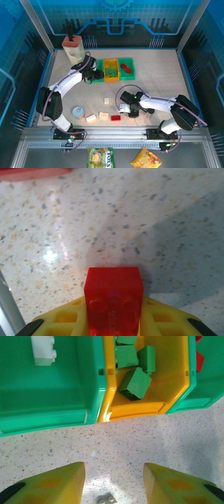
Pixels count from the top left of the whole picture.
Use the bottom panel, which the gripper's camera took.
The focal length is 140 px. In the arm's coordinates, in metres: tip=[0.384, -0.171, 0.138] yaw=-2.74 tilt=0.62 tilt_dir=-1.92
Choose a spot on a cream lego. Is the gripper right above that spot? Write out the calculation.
Cream lego: pixel (43, 350)
Spot straight below the gripper: (78, 440)
Offset right in the picture ≈ -0.044 m
Offset up in the picture ≈ 0.110 m
Picture right, in the arm's axes = (cos(yaw), sin(yaw)) = (cos(-2.74), sin(-2.74)) = (-0.920, -0.391)
Picture up, in the arm's axes = (-sin(yaw), cos(yaw)) = (0.391, -0.920)
Move = offset right × picture right + offset up × picture up = -0.044 × (-0.920, -0.391) + 0.110 × (0.391, -0.920) = (0.083, -0.084) m
Goal = tip + move = (0.384, -0.171) + (0.083, -0.084) = (0.467, -0.255) m
Length of the move = √(0.083² + (-0.084)²) = 0.118 m
Lined up (within 0.02 m)? 0.118 ≥ 0.02, so no
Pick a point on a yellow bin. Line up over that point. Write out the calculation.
Yellow bin: pixel (139, 407)
Spot straight below the gripper: (78, 440)
Offset right in the picture ≈ 0.079 m
Offset up in the picture ≈ 0.048 m
Picture right, in the arm's axes = (cos(yaw), sin(yaw)) = (cos(-2.74), sin(-2.74)) = (-0.920, -0.391)
Picture up, in the arm's axes = (-sin(yaw), cos(yaw)) = (0.391, -0.920)
Move = offset right × picture right + offset up × picture up = 0.079 × (-0.920, -0.391) + 0.048 × (0.391, -0.920) = (-0.054, -0.075) m
Goal = tip + move = (0.384, -0.171) + (-0.054, -0.075) = (0.330, -0.246) m
Length of the move = √((-0.054)² + (-0.075)²) = 0.092 m
Lined up already (within 0.02 m)? 0.092 ≥ 0.02, so no
